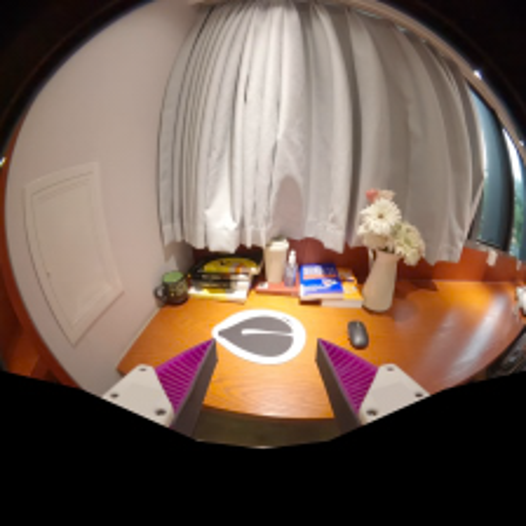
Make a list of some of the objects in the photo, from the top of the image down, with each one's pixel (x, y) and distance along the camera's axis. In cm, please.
1. white flower: [381, 217]; 49.1 cm
2. white flower: [405, 240]; 48.0 cm
3. white flower: [372, 240]; 53.5 cm
4. beige cup: [275, 252]; 69.4 cm
5. clear plastic bottle: [290, 273]; 70.8 cm
6. blue book: [320, 280]; 71.4 cm
7. white flower vase: [379, 290]; 59.9 cm
8. dark green mug: [172, 290]; 64.0 cm
9. black computer mouse: [358, 334]; 50.6 cm
10. white and gray mat: [259, 336]; 55.2 cm

